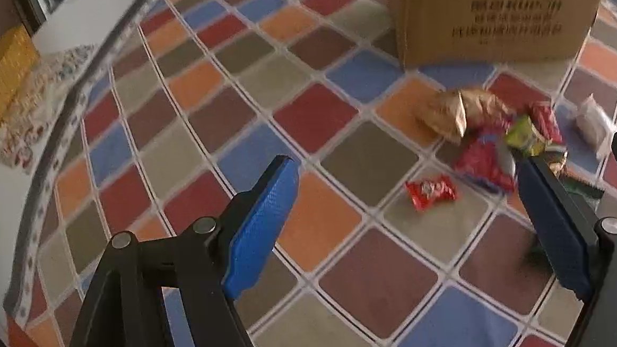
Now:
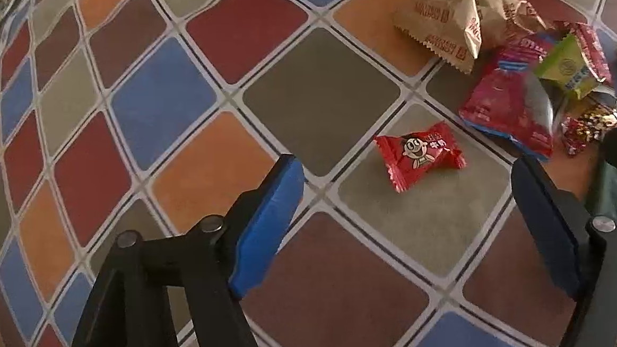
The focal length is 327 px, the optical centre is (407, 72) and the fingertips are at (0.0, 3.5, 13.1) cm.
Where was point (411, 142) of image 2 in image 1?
[426, 185]
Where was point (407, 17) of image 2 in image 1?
[422, 111]
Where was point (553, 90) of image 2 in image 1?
[515, 152]
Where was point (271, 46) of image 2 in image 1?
[335, 131]
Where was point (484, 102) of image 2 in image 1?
[470, 161]
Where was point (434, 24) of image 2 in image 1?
[438, 115]
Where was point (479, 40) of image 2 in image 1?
[465, 124]
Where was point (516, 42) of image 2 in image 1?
[492, 123]
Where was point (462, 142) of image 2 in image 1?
[456, 185]
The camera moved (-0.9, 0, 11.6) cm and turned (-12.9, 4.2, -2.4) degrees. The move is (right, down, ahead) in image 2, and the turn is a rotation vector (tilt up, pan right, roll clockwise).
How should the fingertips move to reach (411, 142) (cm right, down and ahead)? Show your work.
Match in image 1: (426, 185)
Lens distortion: too large to triangulate
Estimated depth ~ 14.7 cm
Right of the camera = (x - centre x) * depth / focal length = (411 - 407) * 14.7 / 327 = 0.2 cm
Down from the camera = (y - centre y) * depth / focal length = (142 - 72) * 14.7 / 327 = 3.1 cm
Offset = (right, down, depth) - fingertips = (0.2, 3.1, 14.7) - (0.0, 3.5, 13.1) = (0.2, -0.4, 1.6) cm
Between the fingers? no
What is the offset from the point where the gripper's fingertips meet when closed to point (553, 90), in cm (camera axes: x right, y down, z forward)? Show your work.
Match in image 1: (515, 152)
Lens distortion: small
Corrected for the turn = (515, 152) rotated by (12.9, -4.2, 2.4) degrees = (484, 80)
Shift in x = 484 - 553 = -69 px
Pixels from centre = 484 - 407 = 77 px
Depth = (focal length * move right - pixels from centre * move ahead) / shift = (327 * (-0.9) - 77 * 11.6) / (-69) = (-294.3 - 893.2) / (-69) = -1187.5 / (-69) = 17.2 cm
Right of the camera ~ 8.2 cm
Down from the camera ~ 1.0 cm
Offset = (right, down, depth) - fingertips = (8.2, 1.0, 17.2) - (0.0, 3.5, 13.1) = (8.2, -2.5, 4.1) cm
Between the fingers? no
